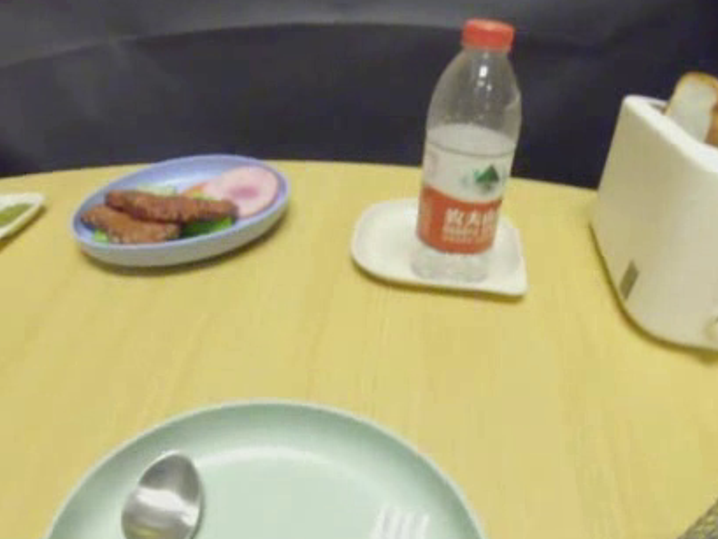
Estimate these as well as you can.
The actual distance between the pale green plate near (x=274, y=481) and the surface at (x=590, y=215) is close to 462 millimetres.
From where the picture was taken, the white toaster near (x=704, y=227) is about 320 millimetres away.
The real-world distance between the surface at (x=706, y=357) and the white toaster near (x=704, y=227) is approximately 123 millimetres.
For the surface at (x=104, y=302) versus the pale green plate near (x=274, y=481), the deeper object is the surface at (x=104, y=302).
